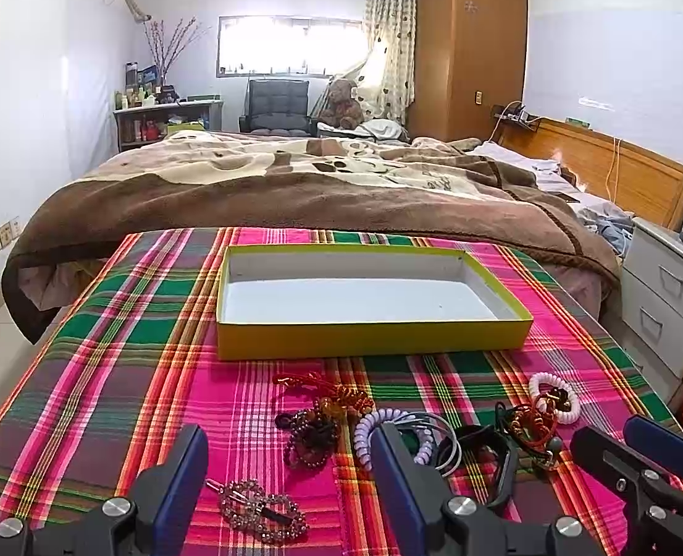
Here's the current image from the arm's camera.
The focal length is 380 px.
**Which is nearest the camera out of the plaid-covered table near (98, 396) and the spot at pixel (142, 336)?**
The plaid-covered table near (98, 396), it seems.

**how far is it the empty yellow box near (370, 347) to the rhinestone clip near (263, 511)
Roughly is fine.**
Looks like 15 cm.

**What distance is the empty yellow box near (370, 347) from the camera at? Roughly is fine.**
About 29 cm.

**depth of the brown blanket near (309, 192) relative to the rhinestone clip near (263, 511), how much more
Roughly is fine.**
Close to 76 cm.

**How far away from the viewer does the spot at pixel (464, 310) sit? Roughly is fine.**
About 38 cm from the camera.

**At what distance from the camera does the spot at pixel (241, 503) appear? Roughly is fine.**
Approximately 17 cm.

